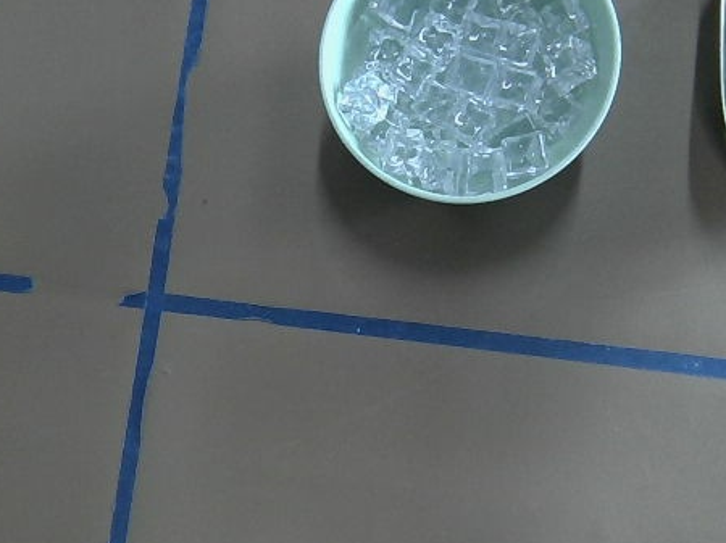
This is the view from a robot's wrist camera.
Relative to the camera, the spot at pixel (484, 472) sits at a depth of 377 millimeters.
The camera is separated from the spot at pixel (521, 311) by 384 millimeters.
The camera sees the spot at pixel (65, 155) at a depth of 425 millimeters.
